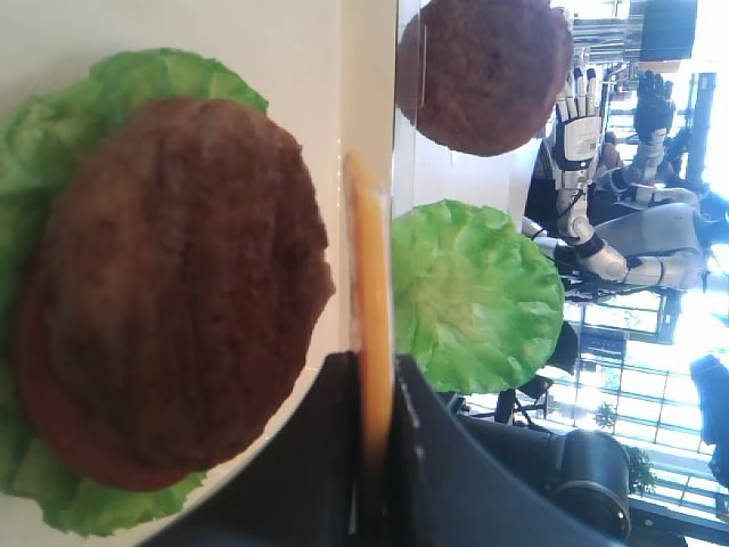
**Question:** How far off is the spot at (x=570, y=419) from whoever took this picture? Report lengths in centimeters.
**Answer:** 490.2 cm from the camera.

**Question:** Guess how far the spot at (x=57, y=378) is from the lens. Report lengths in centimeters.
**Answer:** About 10.3 cm.

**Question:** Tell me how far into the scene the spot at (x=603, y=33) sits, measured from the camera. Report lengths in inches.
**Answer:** About 46.2 in.

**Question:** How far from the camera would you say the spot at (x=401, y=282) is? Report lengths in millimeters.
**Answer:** Approximately 323 mm.

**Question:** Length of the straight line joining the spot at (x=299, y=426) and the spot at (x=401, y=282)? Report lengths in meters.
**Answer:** ~0.239 m

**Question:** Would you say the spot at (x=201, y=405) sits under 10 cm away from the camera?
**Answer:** No

